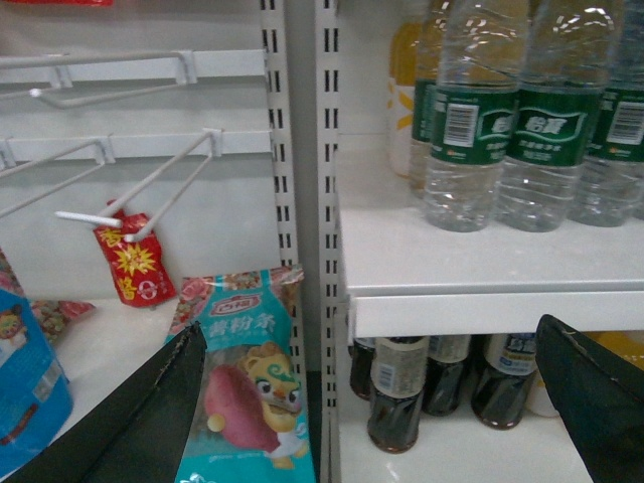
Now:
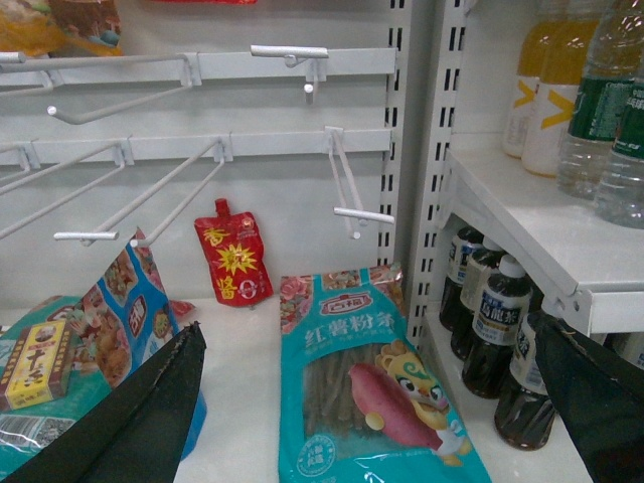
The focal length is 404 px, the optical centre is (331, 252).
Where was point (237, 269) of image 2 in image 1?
[136, 270]
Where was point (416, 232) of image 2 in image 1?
[318, 234]
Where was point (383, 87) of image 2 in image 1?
[263, 88]
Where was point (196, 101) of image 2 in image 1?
[73, 103]
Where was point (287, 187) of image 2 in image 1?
[179, 189]
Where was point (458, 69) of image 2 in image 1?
[336, 71]
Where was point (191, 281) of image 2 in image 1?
[96, 281]
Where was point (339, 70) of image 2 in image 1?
[210, 72]
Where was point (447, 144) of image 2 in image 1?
[335, 145]
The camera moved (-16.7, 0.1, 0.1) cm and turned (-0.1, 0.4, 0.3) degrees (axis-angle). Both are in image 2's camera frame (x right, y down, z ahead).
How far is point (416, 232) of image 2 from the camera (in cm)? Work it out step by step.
Same point in image 1: (318, 234)
Lens distortion: small
Corrected for the turn = (318, 234) rotated by (0.1, -0.4, -0.3) degrees = (315, 233)
Parallax in x = 315 - 416 = -101 px
Pixels from centre = 315 - 331 = -16 px
Depth = (focal length * move right - pixels from centre * move ahead) / parallax = (404 * (-16.7) - (-16) * 0.1) / (-101) = (-6746.8 - (-1.6)) / (-101) = -6745.2 / (-101) = 66.8 cm
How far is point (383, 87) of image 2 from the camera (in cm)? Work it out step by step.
Same point in image 1: (263, 88)
Lens distortion: small
Corrected for the turn = (263, 88) rotated by (0.1, -0.4, -0.3) degrees = (259, 87)
Parallax in x = 259 - 383 = -124 px
Pixels from centre = 259 - 331 = -72 px
Depth = (focal length * move right - pixels from centre * move ahead) / parallax = (404 * (-16.7) - (-72) * 0.1) / (-124) = (-6746.8 - (-7.2)) / (-124) = -6739.6 / (-124) = 54.4 cm
